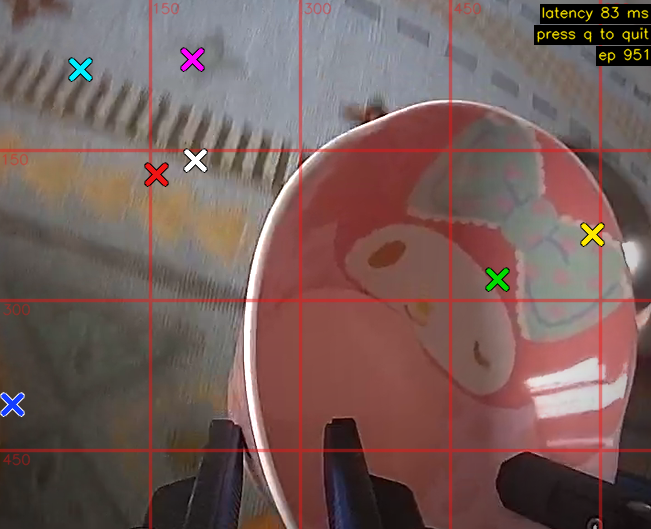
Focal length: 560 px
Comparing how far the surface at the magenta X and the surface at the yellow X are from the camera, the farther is the surface at the magenta X.
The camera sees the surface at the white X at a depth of 0.251m.
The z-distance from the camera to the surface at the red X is 0.240m.
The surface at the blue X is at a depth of 0.179m.
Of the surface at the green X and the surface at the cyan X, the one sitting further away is the surface at the cyan X.
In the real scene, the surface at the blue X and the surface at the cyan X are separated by 0.160m, point to point.
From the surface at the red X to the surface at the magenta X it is 0.075m.
